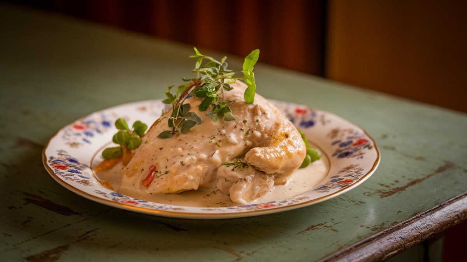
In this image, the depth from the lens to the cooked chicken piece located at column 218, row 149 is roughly 56.2 centimeters.
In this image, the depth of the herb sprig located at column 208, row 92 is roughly 56.8 centimeters.
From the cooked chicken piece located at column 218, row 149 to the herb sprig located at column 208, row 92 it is 4.1 centimeters.
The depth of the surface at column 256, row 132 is 57.7 centimeters.
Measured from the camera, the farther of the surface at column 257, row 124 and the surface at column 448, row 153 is the surface at column 448, row 153.
